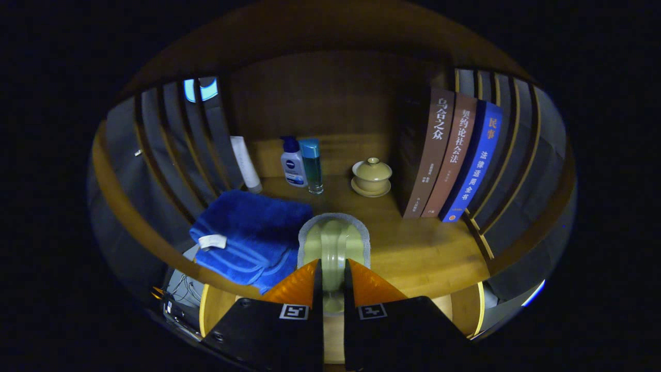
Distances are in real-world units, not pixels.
From the point at (451, 256), how far is the point at (393, 161)? Tell me briefly. About 27.6 cm apart.
Is it more than 10 cm from the camera to the point at (451, 256)? (Y/N) Y.
Please tell me the depth of the point at (422, 144) as seen from the camera. Tell me briefly. The point at (422, 144) sits about 20.6 cm away.
Depth reading at the point at (388, 250)? Tell me briefly. 25.2 cm.
